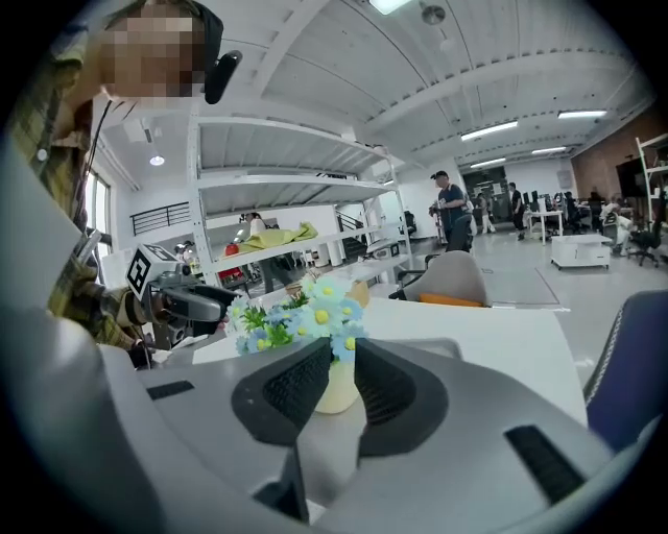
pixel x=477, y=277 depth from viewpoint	613 mm
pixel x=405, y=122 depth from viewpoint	2305 mm
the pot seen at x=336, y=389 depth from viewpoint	156 mm
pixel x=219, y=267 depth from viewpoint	663 mm
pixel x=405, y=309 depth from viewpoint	422 mm
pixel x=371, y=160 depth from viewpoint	1771 mm
